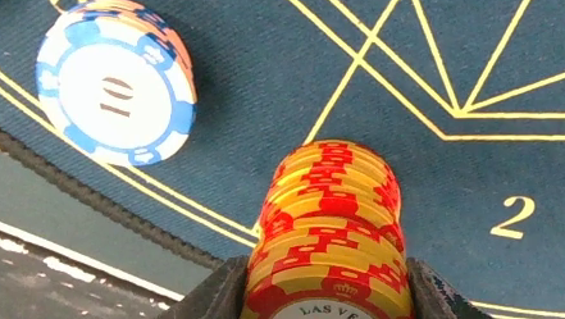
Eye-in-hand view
So how far away from us is the point at (537, 154) in this picture? Give it in inches. A rough figure will do.
Answer:
6 inches
Looking at this photo, what's the depth of the point at (117, 171)? Give it in inches. A rough figure will do.
Answer:
7 inches
how far away is the point at (106, 150) from the camera in this shot
Give it in inches. A rough figure will do.
Answer:
6 inches
